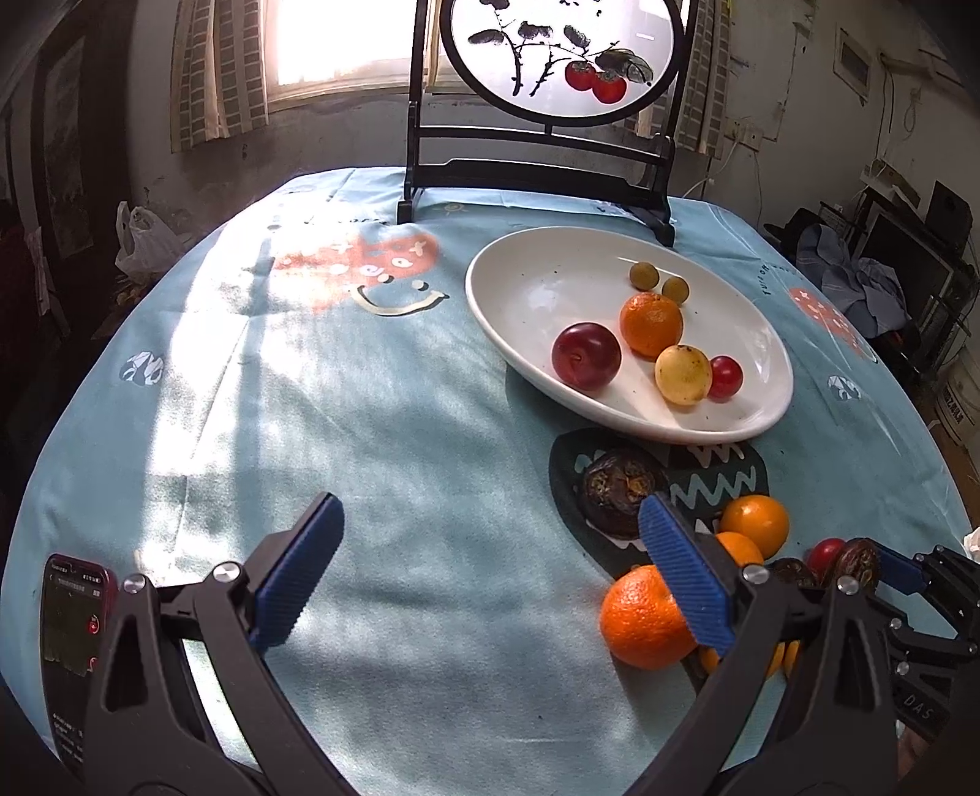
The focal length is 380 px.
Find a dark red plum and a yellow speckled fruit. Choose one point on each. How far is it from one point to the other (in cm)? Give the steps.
Dark red plum: pixel (587, 356), depth: about 19.8 cm
Yellow speckled fruit: pixel (683, 374), depth: about 19.8 cm
Gap in the image plane: about 6.0 cm
Depth gap = 19.8 - 19.8 = 0.0 cm
Straight-line distance = sqrt(gap in the image plane^2 + depth gap^2) = sqrt(6.0^2 + 0.0^2) = 6.0 cm
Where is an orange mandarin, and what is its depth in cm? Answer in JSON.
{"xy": [651, 316], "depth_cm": 23.1}
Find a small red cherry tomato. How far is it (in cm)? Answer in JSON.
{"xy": [724, 375], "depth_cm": 21.2}
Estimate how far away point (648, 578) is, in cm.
12.3
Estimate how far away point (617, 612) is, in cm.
11.6
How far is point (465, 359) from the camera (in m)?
0.234
